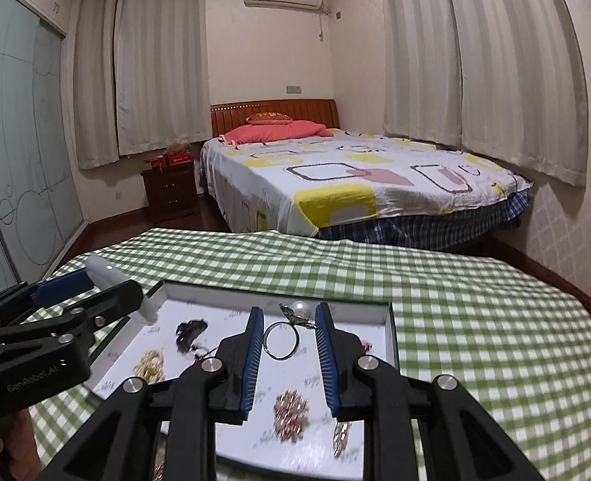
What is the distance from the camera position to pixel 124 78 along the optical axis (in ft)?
5.327

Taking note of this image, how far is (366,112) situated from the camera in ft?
7.517

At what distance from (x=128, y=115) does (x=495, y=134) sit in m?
2.760

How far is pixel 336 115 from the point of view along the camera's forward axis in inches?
107.35

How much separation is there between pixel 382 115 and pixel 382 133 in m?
0.168

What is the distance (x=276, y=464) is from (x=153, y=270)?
1.353ft

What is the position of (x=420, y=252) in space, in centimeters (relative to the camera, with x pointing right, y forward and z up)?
(26.0, 50.6, -2.4)

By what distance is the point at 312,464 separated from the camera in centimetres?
16.0

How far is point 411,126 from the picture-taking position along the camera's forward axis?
1.703 meters

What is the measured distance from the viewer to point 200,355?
0.274 m

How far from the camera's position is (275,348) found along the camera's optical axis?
286 millimetres

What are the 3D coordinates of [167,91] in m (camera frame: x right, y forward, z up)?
(-1.141, 1.895, 1.358)

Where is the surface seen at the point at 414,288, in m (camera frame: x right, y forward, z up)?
(0.178, 0.361, -0.071)

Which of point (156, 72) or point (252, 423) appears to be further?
point (156, 72)

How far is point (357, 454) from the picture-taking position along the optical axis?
0.538 ft

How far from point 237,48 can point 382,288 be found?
2.711m

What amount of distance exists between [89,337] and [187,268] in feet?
1.275

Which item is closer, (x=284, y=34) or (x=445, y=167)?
(x=445, y=167)

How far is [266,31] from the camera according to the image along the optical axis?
2094 mm

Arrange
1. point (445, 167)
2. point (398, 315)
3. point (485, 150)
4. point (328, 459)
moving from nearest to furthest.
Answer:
point (328, 459)
point (398, 315)
point (445, 167)
point (485, 150)

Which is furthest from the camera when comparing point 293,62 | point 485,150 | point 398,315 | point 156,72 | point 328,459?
point 293,62

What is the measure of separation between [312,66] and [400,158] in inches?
82.14

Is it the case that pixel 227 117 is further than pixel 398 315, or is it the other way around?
pixel 227 117
